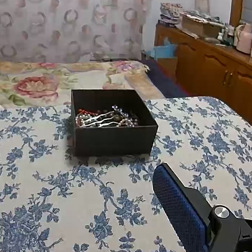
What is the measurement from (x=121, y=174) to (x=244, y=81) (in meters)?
1.421

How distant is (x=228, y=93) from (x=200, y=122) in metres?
1.246

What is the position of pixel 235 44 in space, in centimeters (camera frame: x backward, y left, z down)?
(-165.7, -101.0, -65.8)

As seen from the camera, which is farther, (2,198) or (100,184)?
(100,184)

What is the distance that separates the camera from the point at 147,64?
1.590 meters

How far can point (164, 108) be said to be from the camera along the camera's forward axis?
51.1 centimetres

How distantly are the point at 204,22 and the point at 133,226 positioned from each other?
1.823 m

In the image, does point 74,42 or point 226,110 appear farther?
point 74,42

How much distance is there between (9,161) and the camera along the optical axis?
295mm

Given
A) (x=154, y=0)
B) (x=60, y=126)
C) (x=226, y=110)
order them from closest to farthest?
(x=60, y=126) < (x=226, y=110) < (x=154, y=0)

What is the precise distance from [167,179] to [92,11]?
2.185 m

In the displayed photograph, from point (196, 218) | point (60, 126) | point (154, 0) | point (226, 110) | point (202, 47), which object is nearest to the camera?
point (196, 218)

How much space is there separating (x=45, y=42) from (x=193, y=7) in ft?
5.522

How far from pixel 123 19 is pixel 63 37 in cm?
66.1

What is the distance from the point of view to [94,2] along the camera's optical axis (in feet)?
6.200

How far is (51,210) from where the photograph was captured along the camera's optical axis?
246 mm

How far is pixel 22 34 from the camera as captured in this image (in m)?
1.781

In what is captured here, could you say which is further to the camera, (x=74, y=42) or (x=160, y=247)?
(x=74, y=42)

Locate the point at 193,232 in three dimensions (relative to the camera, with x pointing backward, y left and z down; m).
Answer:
(-0.077, -0.029, 0.042)

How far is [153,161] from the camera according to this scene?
14.00 inches

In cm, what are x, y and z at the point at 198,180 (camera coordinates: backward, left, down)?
(-33.3, -12.1, 8.7)

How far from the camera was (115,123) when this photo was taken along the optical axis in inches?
14.95

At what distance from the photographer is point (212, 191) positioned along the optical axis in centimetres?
31.6
